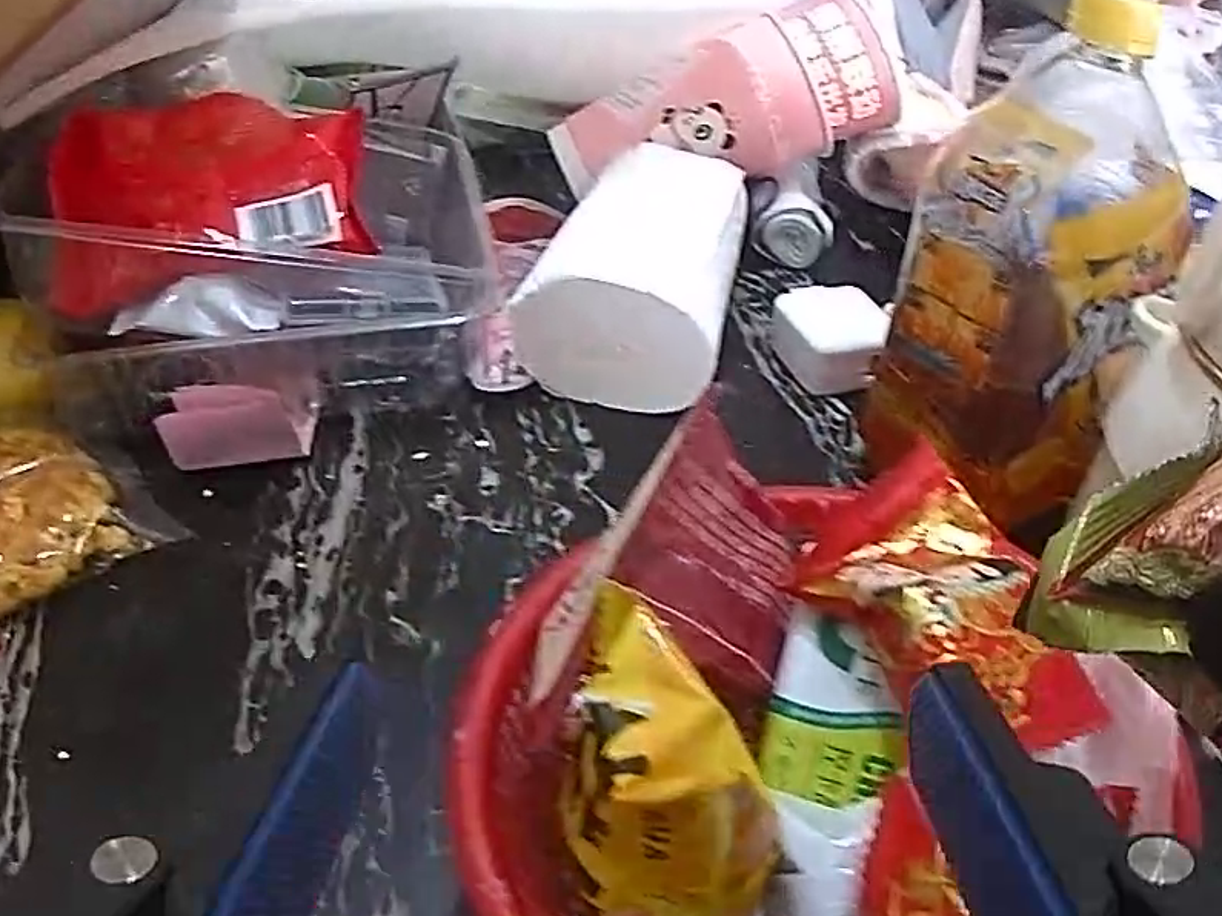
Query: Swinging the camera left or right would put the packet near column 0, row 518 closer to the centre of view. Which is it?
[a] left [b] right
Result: [a]
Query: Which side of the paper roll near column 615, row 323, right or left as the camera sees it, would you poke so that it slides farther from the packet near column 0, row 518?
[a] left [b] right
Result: [a]
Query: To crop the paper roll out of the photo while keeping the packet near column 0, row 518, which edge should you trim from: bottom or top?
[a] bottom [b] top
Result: [b]
